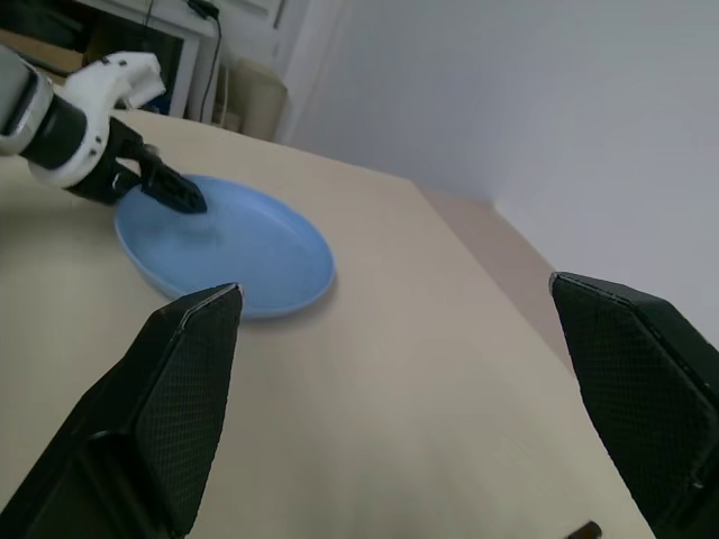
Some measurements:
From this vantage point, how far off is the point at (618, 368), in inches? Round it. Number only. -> 3
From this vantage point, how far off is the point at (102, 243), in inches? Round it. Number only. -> 13
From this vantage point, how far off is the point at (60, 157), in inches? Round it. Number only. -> 12
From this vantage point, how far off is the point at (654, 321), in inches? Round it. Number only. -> 3
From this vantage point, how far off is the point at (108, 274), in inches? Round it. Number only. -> 13
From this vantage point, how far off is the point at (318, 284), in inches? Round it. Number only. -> 16
